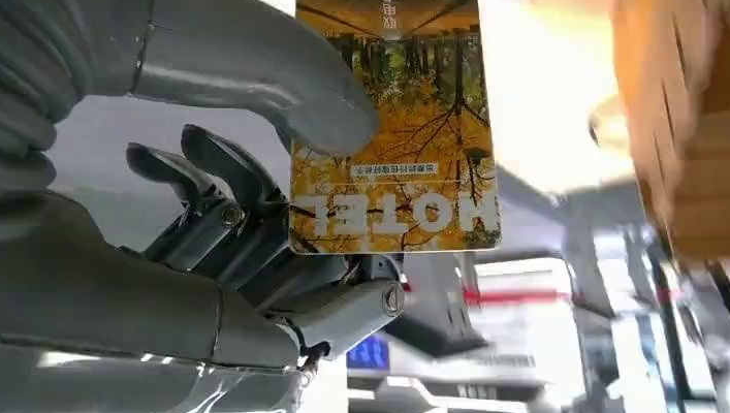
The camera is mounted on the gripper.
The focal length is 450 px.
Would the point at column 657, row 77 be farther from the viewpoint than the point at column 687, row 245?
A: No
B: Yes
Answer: A
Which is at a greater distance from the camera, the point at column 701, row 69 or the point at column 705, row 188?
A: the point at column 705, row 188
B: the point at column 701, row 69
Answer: A
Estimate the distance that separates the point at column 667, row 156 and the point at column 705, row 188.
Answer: 1.9cm
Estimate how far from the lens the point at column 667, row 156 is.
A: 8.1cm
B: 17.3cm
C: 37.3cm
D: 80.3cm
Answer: B
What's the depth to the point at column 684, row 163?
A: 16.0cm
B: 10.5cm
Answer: A
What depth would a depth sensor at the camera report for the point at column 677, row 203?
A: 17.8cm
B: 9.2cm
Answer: A
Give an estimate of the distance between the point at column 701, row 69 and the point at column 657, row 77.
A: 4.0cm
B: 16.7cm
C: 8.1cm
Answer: A
